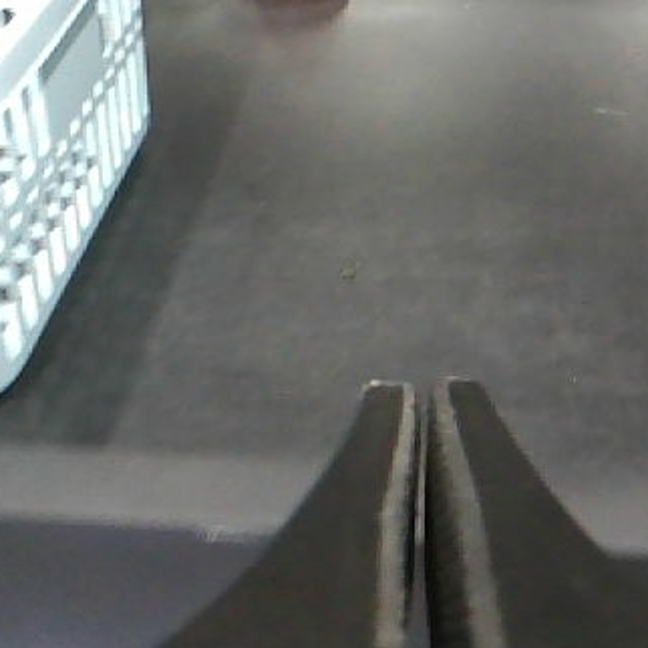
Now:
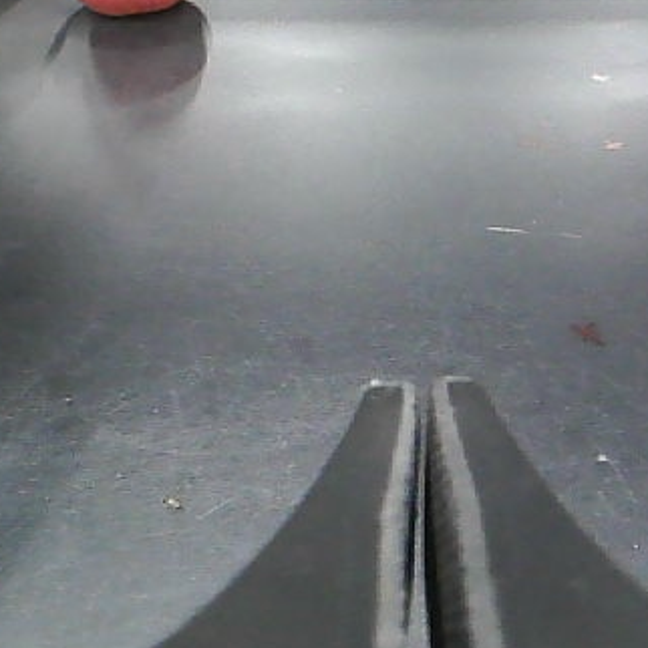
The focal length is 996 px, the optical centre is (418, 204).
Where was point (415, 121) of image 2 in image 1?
[534, 31]
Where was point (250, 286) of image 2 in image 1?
[399, 139]
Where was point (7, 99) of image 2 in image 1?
out of view
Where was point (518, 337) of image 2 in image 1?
[618, 184]
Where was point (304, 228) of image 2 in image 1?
[442, 102]
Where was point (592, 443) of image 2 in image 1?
out of view
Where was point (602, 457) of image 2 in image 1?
out of view
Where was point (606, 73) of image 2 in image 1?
out of view
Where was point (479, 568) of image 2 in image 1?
on the gripper
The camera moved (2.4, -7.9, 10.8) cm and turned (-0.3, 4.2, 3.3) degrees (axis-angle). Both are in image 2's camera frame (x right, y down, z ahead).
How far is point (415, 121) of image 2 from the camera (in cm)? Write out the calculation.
Match in image 1: (534, 31)
Lens distortion: small
With the camera's turn undone = (534, 31) rotated by (0.3, -4.2, -3.3) degrees = (450, 22)
Shift in y = 22 - 121 = -99 px
Pixels from centre = 22 - 204 = -182 px
Depth = (focal length * move down - pixels from centre * move ahead) / shift = (996 * (-7.9) - (-182) * 10.8) / (-99) = (-7868.4 - (-1965.6)) / (-99) = -5902.8 / (-99) = 59.6 cm
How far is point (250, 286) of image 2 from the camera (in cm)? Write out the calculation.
Match in image 1: (399, 139)
Lens distortion: small
With the camera's turn undone = (399, 139) rotated by (0.3, -4.2, -3.3) degrees = (322, 137)
Shift in y = 137 - 286 = -149 px
Pixels from centre = 137 - 204 = -67 px
Depth = (focal length * move down - pixels from centre * move ahead) / shift = (996 * (-7.9) - (-67) * 10.8) / (-149) = (-7868.4 - (-723.6)) / (-149) = -7144.8 / (-149) = 48.0 cm
